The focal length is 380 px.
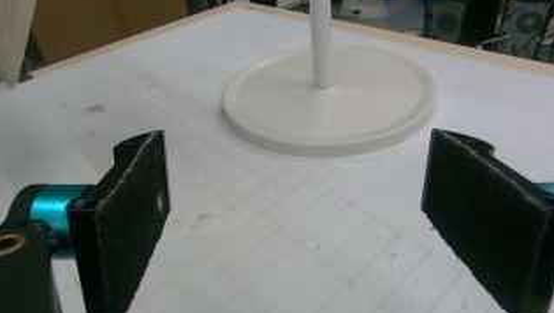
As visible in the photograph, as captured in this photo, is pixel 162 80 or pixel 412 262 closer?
pixel 412 262

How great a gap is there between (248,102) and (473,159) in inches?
11.80

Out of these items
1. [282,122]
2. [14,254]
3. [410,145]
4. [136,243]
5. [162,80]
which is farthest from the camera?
[162,80]

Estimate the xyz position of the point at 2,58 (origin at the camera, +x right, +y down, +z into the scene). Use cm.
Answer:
(-15.9, -5.7, 21.0)

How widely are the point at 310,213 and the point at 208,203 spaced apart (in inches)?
2.97

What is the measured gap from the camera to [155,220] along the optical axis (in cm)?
9.1

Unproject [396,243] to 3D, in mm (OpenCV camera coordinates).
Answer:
(71, 52, 236)

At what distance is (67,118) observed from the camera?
413mm

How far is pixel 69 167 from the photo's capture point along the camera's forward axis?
0.335m

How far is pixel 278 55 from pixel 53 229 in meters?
0.419

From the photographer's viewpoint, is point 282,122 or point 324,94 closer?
point 282,122

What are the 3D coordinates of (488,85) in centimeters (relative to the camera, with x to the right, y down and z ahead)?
(20.2, -6.9, 37.4)

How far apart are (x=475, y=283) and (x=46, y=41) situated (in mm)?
1895

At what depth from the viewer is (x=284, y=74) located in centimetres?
41.5

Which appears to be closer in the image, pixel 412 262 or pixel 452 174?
pixel 452 174

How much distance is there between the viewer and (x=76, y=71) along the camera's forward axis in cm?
52.5

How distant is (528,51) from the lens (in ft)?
5.094

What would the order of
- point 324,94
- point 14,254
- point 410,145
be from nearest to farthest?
1. point 14,254
2. point 410,145
3. point 324,94

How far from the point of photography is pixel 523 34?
152.4 cm

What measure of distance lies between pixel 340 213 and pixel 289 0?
8.440 feet

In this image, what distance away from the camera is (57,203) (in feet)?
0.232

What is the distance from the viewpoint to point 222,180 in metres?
0.300

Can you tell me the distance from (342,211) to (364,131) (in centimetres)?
8.3
